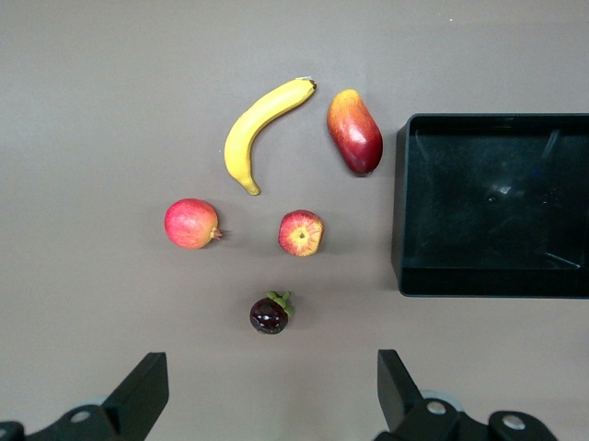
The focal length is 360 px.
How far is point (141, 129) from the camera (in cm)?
55.4
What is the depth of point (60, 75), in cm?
54.5
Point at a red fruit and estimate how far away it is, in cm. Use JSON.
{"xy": [190, 220], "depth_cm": 51.1}
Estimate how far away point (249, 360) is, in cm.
62.3
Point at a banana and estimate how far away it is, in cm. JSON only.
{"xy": [289, 96], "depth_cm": 50.7}
